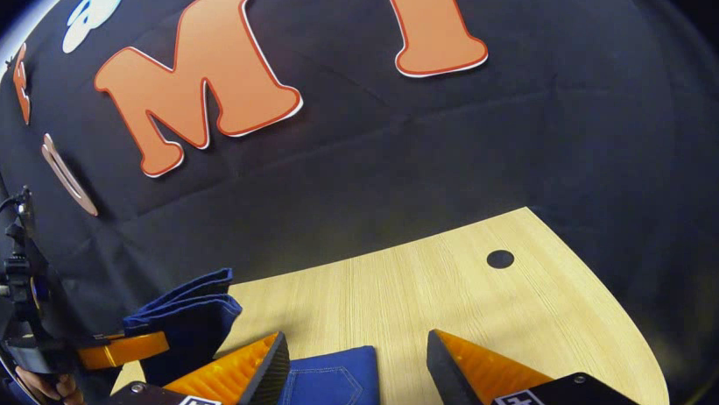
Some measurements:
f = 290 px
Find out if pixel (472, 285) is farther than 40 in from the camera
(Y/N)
N
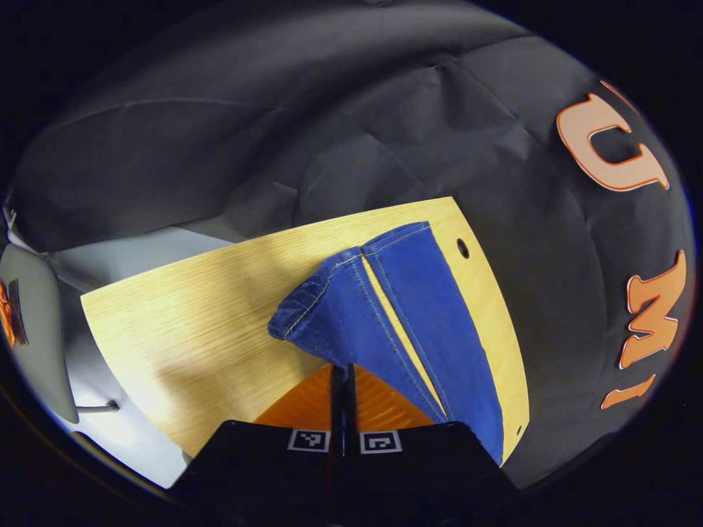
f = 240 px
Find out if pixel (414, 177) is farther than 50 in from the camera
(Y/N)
N
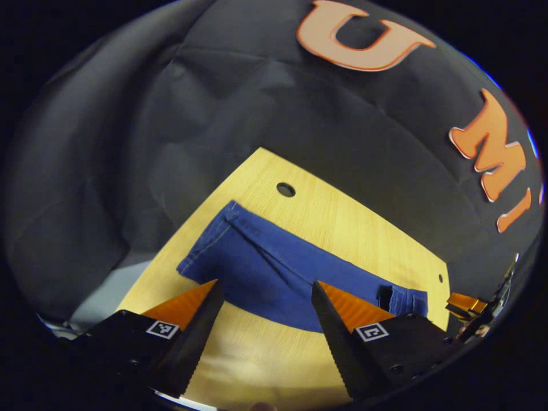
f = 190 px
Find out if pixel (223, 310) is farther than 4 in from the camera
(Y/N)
Y
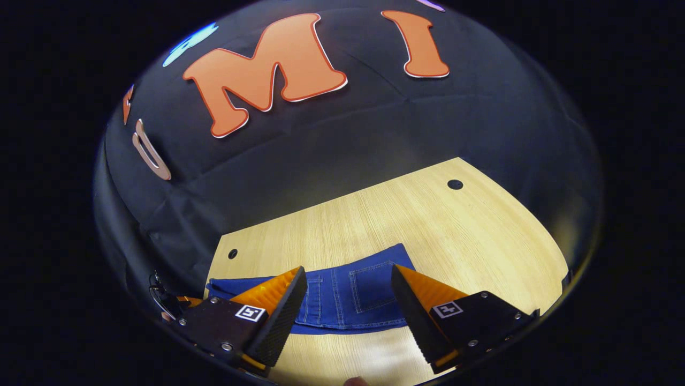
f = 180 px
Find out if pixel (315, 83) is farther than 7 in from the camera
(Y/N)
Y
